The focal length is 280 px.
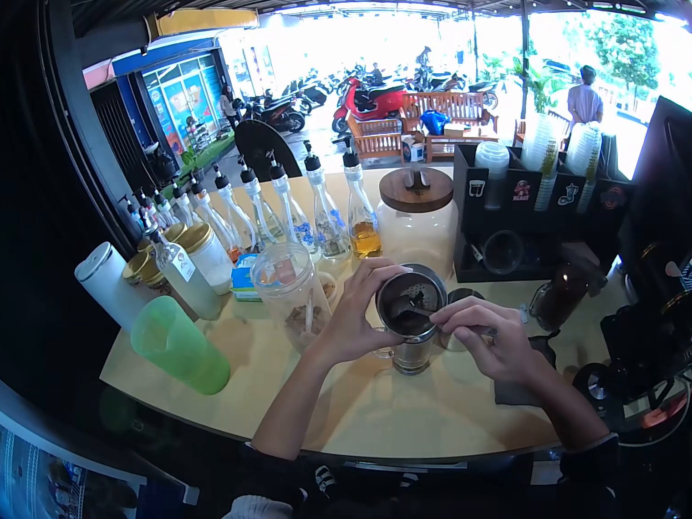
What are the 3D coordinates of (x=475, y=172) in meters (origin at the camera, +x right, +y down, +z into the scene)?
(0.212, -0.146, 0.410)

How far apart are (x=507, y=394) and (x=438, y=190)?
13.50 inches

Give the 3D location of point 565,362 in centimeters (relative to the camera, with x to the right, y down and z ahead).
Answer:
(39.8, 18.4, 36.6)

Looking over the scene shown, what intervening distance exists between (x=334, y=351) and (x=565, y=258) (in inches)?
17.89

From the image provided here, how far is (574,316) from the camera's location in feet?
1.379

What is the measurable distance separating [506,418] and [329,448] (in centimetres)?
28.6

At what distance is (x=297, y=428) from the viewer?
0.299 metres

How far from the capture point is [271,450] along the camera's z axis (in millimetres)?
287

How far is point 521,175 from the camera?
0.390 meters

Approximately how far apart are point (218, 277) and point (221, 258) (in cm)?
4.8

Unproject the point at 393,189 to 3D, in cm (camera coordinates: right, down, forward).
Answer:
(7.6, -11.4, 44.0)

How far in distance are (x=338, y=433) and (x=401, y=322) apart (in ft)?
0.688

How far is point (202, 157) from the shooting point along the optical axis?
15.575ft

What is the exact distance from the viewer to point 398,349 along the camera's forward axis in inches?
15.50

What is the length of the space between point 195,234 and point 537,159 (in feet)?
2.364

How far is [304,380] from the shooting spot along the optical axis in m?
0.304

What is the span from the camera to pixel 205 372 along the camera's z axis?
42.7 cm

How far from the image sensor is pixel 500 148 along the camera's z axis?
40.8 cm
